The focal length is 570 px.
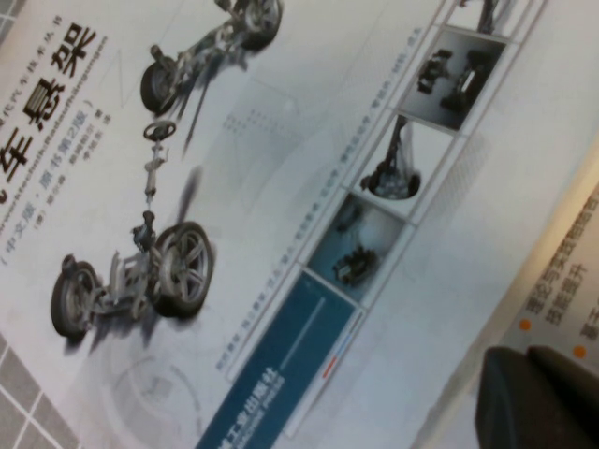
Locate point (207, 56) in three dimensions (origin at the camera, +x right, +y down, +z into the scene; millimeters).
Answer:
(-33, -65, 206)

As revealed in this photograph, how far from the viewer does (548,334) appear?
5.64 inches

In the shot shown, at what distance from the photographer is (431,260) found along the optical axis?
147mm

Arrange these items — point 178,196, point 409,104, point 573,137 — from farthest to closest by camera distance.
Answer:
point 178,196 → point 409,104 → point 573,137

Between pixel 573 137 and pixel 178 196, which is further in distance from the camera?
pixel 178 196

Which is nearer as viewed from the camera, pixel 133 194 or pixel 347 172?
pixel 347 172

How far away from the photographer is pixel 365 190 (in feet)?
0.529

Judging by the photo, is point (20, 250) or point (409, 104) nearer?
point (409, 104)

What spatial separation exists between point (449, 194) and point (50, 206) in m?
0.161

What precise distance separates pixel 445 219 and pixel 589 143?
37mm

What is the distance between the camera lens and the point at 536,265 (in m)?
0.141

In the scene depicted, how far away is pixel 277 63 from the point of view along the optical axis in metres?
0.190

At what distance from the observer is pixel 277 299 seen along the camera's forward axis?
16.8 cm

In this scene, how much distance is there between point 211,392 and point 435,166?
93 millimetres

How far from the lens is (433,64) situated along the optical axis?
16.0 cm

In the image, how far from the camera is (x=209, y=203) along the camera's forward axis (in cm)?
18.9

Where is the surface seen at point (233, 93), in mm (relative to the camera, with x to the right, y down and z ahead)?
(-22, -50, 196)

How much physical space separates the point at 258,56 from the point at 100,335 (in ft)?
0.365

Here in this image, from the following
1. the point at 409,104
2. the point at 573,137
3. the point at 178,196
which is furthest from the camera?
the point at 178,196

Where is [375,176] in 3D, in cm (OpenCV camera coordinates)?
(2.2, -1.7, 16.1)

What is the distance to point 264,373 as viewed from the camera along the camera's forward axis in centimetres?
16.5

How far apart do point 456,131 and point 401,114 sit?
0.017 meters

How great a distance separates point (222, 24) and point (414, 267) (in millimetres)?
117
